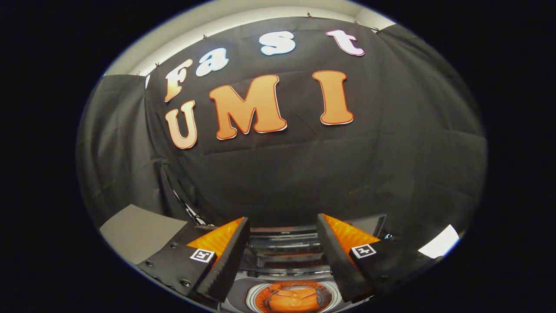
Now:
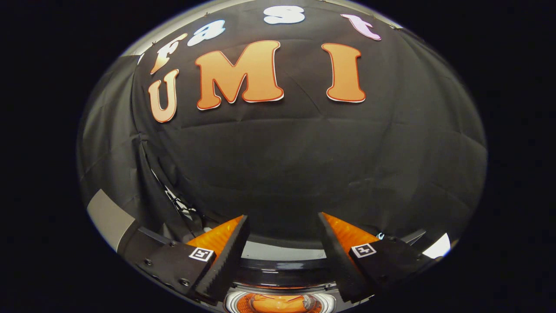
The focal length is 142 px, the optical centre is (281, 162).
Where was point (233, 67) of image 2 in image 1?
[243, 102]
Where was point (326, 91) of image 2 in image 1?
[320, 117]
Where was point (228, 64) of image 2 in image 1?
[238, 99]
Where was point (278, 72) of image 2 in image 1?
[280, 105]
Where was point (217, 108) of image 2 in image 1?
[234, 138]
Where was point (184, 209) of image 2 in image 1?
[203, 225]
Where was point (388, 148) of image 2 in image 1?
[380, 157]
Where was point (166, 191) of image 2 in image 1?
[187, 209]
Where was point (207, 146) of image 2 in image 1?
[227, 169]
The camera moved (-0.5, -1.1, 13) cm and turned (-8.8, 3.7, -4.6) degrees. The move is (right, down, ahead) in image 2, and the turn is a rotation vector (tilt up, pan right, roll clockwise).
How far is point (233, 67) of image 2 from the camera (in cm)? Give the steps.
Match in image 1: (243, 102)
Lens distortion: too large to triangulate
Depth by eye ≈ 40.5 cm
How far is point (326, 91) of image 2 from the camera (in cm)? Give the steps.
Match in image 1: (320, 117)
Lens distortion: too large to triangulate
Depth by eye ≈ 42.7 cm
